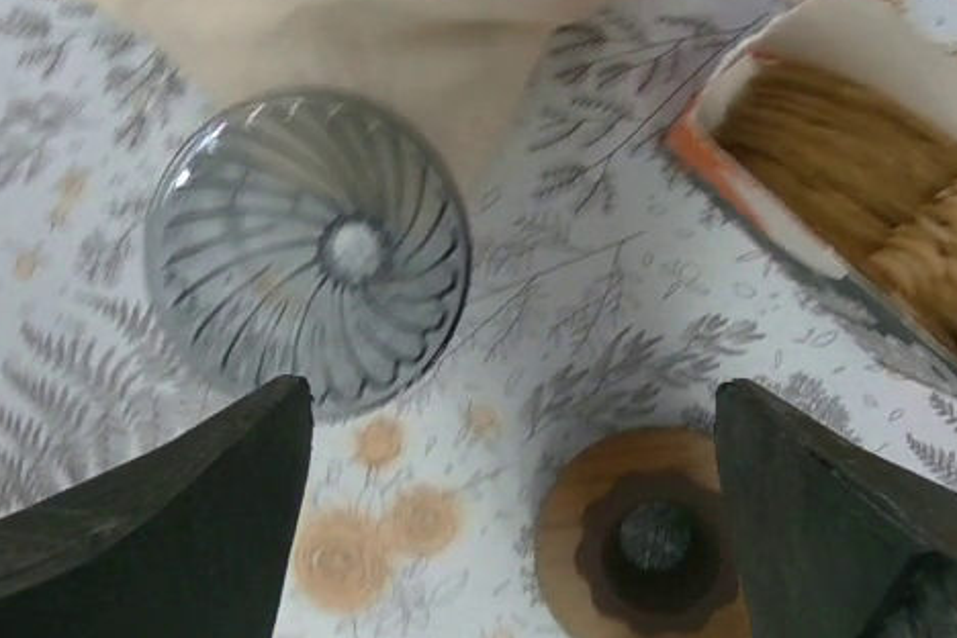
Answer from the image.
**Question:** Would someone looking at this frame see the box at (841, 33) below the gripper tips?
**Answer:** No.

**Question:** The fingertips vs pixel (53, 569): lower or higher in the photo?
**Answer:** Higher.

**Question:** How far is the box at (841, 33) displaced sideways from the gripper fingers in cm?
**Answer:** 9 cm to the right.

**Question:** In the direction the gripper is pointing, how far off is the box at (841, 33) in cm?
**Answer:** 13 cm.

